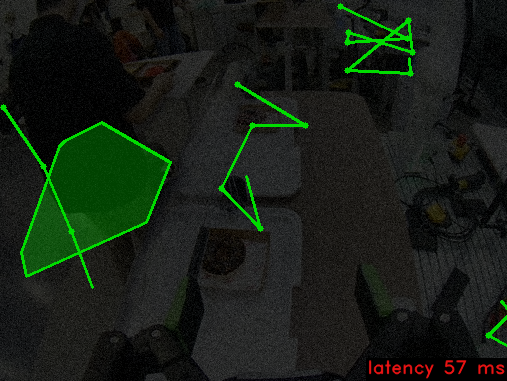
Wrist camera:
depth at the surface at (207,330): 465 millimeters
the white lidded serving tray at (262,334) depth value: 452 millimeters
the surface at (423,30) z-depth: 1895 millimeters
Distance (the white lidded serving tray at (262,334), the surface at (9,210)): 2840 millimeters
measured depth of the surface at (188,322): 119 millimeters
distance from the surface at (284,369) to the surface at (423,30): 2684 millimeters
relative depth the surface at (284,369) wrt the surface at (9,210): -1652 millimeters
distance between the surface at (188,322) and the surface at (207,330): 395 millimeters
